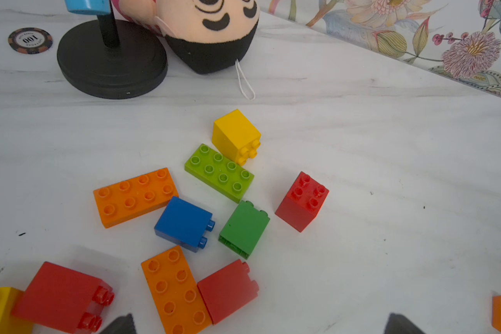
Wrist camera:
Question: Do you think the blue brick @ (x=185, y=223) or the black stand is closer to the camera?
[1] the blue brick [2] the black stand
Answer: 1

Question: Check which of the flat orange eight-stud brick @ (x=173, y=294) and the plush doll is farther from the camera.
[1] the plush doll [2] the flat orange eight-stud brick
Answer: 1

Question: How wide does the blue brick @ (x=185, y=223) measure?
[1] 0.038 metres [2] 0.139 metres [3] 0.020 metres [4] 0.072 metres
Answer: 1

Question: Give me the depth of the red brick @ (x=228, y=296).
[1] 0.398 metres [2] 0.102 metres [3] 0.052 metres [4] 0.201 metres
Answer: 4

